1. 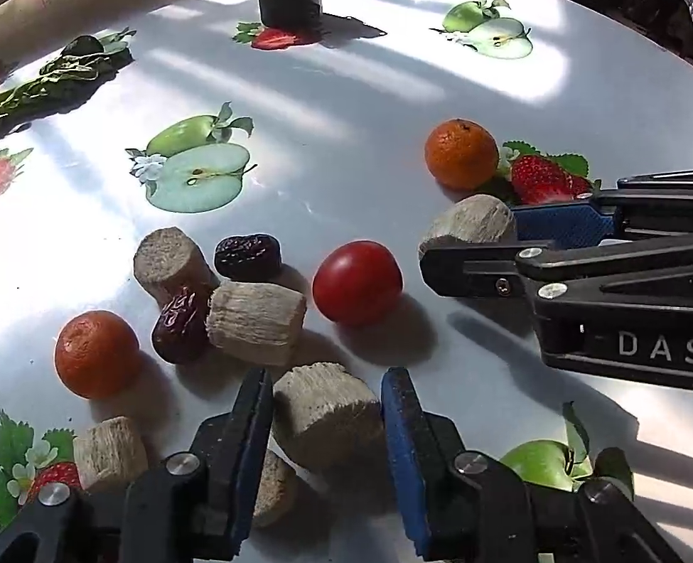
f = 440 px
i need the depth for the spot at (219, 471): Approx. 0.077 m.
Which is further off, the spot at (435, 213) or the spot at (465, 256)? The spot at (435, 213).
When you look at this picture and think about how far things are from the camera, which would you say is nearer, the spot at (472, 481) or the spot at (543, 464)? The spot at (472, 481).
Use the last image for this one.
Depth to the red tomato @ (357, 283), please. Approx. 0.143 m.
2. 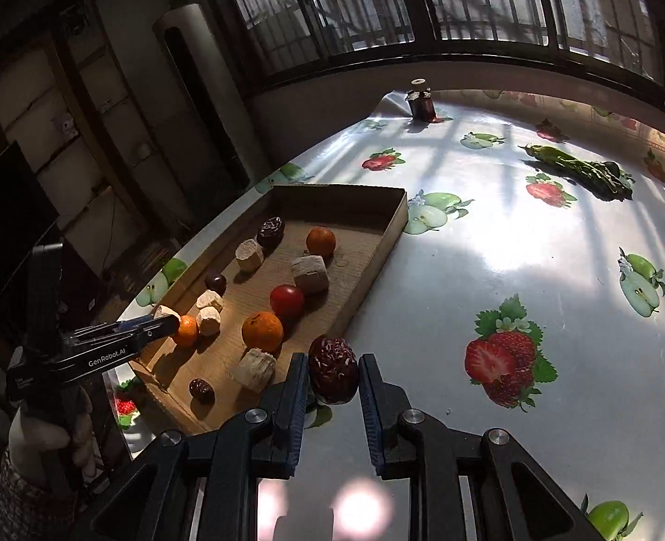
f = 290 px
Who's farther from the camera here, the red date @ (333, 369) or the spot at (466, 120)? The spot at (466, 120).
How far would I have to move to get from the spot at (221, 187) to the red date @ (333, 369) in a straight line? Approx. 2.084 m.
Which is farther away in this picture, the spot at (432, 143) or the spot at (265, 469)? The spot at (432, 143).
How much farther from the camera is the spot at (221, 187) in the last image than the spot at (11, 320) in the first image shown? 1.755 m.
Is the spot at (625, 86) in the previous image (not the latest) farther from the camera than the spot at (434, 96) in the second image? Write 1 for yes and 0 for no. 0
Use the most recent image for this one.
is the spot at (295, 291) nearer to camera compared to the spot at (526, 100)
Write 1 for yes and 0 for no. 1
